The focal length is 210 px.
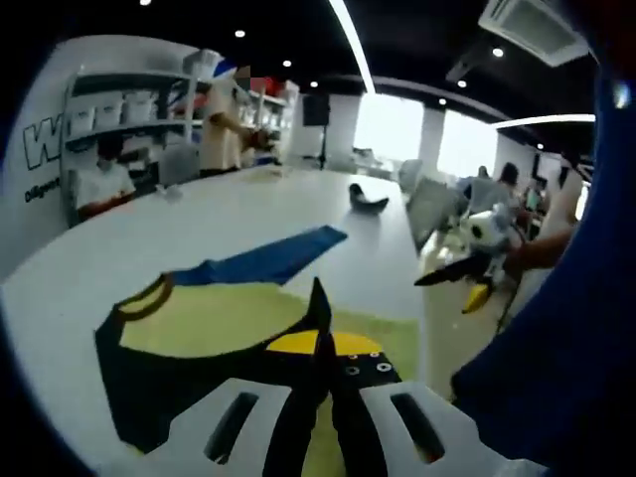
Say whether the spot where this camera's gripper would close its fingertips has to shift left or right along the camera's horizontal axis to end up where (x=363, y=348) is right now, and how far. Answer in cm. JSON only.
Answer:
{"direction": "right", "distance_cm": 2.1}

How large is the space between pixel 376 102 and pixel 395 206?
4.620 m

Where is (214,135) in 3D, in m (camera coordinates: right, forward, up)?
(-0.759, 1.209, 0.722)

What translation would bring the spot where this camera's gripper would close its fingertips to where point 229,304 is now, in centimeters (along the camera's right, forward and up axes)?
(-14.3, 17.1, -5.1)

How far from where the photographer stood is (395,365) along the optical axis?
231 mm

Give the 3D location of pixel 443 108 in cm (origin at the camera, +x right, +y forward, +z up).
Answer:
(281.9, 364.6, 303.8)

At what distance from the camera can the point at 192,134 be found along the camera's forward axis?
2.172 meters

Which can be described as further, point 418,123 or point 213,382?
point 418,123

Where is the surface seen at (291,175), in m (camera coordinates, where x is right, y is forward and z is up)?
(-0.217, 1.418, 0.443)

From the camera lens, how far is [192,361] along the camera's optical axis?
19.1cm

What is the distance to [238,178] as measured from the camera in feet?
3.951

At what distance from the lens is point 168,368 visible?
0.169 metres

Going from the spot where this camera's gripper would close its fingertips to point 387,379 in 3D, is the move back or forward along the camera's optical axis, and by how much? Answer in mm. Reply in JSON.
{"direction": "back", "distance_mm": 64}

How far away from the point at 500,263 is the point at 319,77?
5.543 meters

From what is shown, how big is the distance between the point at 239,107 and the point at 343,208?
47.73 inches

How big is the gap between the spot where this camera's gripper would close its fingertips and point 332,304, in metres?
0.217

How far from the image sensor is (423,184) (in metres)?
1.155

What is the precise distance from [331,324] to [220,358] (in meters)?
0.164

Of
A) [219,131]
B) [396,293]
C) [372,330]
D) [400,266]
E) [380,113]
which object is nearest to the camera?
[372,330]

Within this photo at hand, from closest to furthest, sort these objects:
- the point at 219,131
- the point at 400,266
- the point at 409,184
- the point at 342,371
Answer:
the point at 342,371, the point at 400,266, the point at 219,131, the point at 409,184

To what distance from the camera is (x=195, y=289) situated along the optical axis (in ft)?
1.009

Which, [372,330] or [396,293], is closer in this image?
[372,330]

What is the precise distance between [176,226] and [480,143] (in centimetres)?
556.5

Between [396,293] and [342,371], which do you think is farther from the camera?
[396,293]

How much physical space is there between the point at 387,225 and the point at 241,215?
19.40 inches

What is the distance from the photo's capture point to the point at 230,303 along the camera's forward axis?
29.9 centimetres

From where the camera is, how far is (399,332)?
0.933 feet
